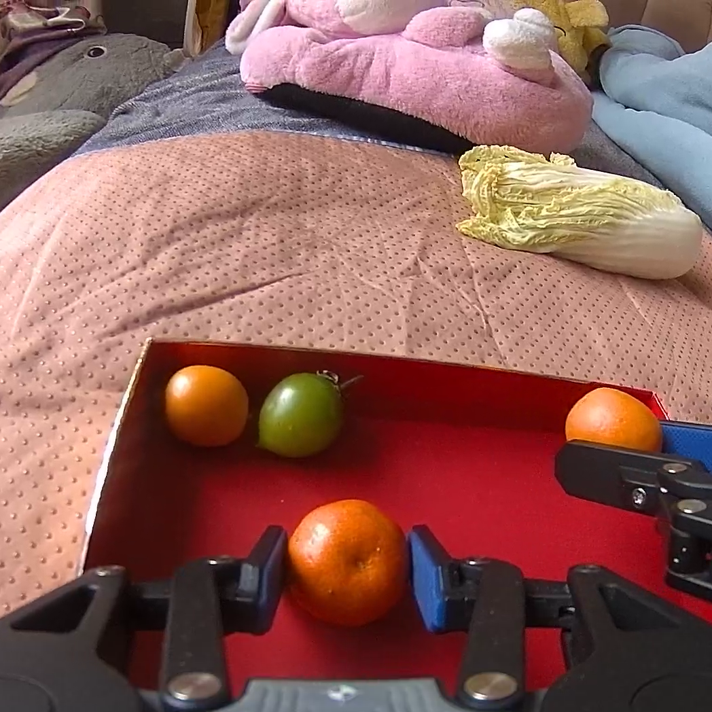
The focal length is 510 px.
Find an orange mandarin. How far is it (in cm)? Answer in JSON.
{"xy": [347, 561], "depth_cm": 13.4}
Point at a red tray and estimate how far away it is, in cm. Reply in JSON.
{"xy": [473, 490], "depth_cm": 20.1}
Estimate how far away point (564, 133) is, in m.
0.379
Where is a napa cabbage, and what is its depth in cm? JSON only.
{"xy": [581, 211], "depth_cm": 31.0}
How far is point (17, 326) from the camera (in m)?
0.204
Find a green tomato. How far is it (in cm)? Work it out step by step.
Position in the image: (301, 415)
Edges: (300, 372), (300, 457)
Apparent span = 457 - 372 = 85 px
Real span: about 3.1 cm
Distance = focal length * real span / apparent span = 510 * 3.1 / 85 = 18.6 cm
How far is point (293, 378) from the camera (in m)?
0.188
